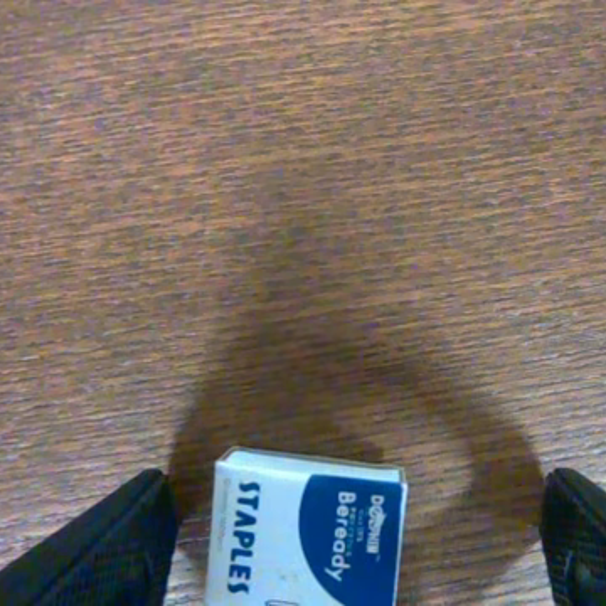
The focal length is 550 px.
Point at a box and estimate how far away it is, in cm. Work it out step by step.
Position in the image: (308, 510)
Edges: (212, 525), (400, 540)
Size in the image = √((400 - 212)² + (540 - 525)²) = 189 px
True size ≈ 2.9 cm
Depth = focal length · true size / size in the image = 550 · 2.9 / 189 = 8.4 cm
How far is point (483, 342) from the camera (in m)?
0.104
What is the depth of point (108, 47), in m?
0.109
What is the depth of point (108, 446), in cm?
10.3
